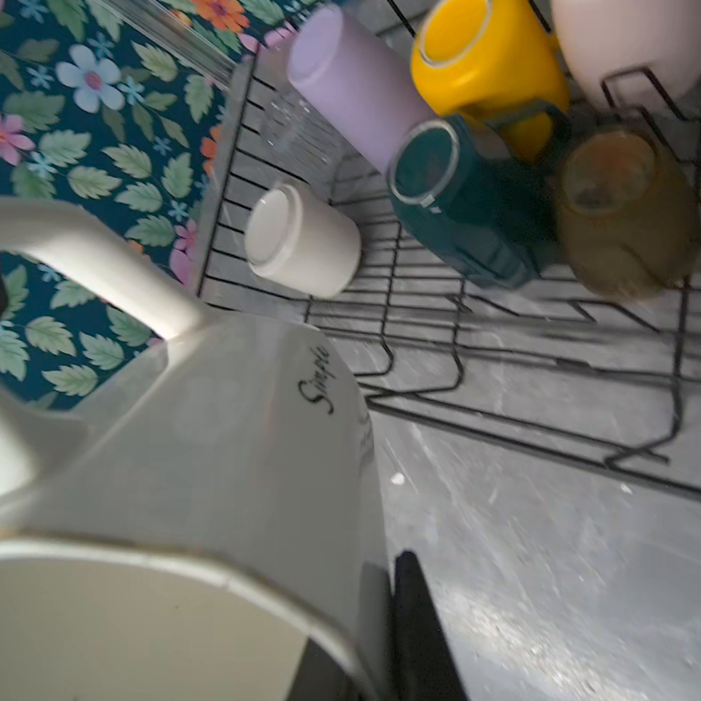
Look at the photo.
**Question:** After releasing the yellow mug at x=486, y=66, which way in the camera image should the wrist move to get to the lilac tumbler, left or right?
**Answer:** left

**Question:** Suppose this photo were printed on window glass so it reads correctly from indoors. Seen from indoors, is the yellow mug at x=486, y=66 to the right or left of the lilac tumbler?
**Answer:** right

**Question:** To crop the small white mug at x=299, y=239 out of the photo while keeping the lilac tumbler, which edge should you trim from: bottom or top?
**Answer:** bottom

**Question:** A horizontal line sweeps up the photo from the bottom edge. Which of the small white mug at x=299, y=239 or the lilac tumbler does it touch first?
**Answer:** the small white mug

